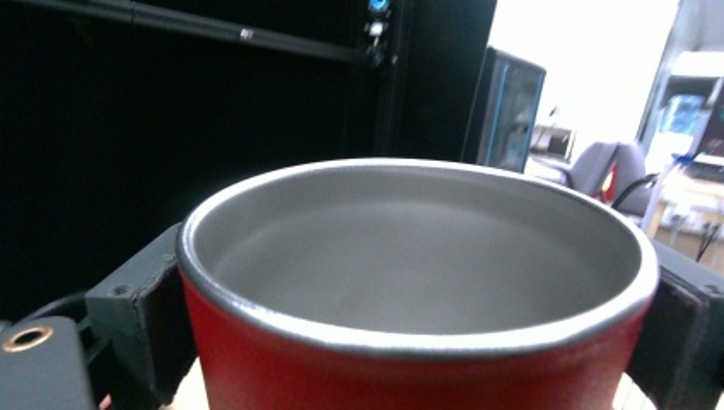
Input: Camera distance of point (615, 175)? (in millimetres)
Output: 3175
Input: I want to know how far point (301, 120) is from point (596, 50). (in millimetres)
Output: 3755
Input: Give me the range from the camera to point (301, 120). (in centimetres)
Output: 129.5
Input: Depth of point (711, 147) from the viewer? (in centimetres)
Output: 149.6
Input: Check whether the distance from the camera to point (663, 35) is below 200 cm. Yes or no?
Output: no
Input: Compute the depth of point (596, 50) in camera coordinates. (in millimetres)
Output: 3711
